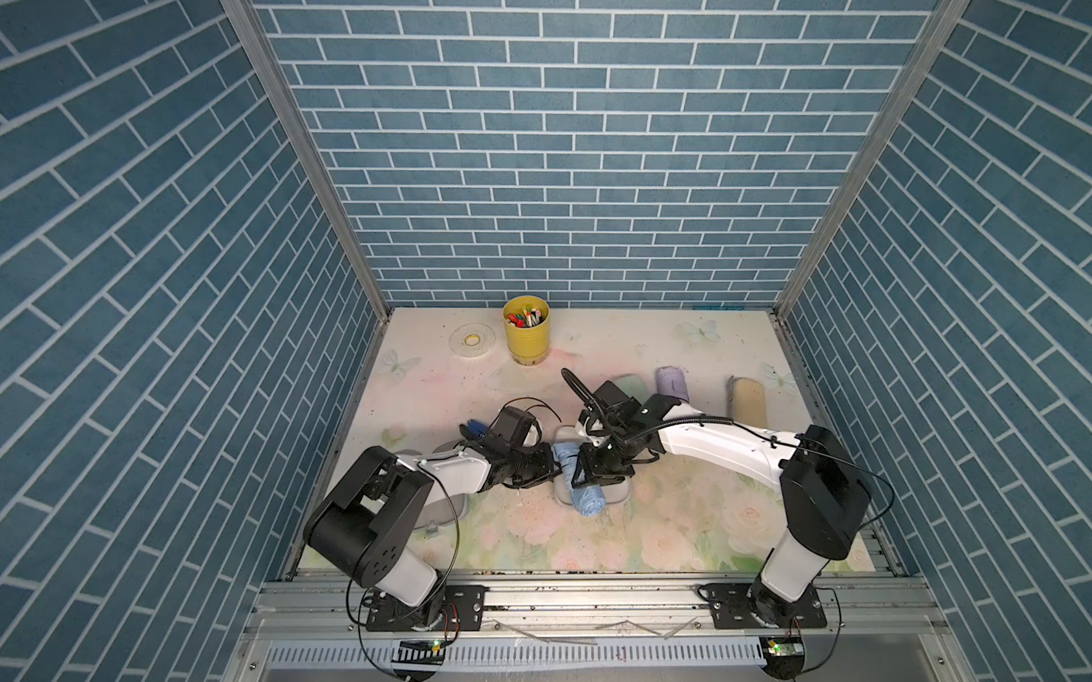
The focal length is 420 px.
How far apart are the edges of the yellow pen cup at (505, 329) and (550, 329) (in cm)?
10.6
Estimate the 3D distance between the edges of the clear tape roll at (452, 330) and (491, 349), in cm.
12.8
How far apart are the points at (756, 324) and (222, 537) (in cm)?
129.5
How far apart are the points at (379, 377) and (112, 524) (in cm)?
59.5
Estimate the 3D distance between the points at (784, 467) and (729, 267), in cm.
80.2
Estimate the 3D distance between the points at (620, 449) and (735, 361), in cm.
56.5
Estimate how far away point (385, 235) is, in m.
1.075
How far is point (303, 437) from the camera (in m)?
0.901
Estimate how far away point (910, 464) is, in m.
0.810
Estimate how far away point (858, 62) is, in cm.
78.4
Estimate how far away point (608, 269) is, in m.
1.158
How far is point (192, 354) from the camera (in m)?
0.629
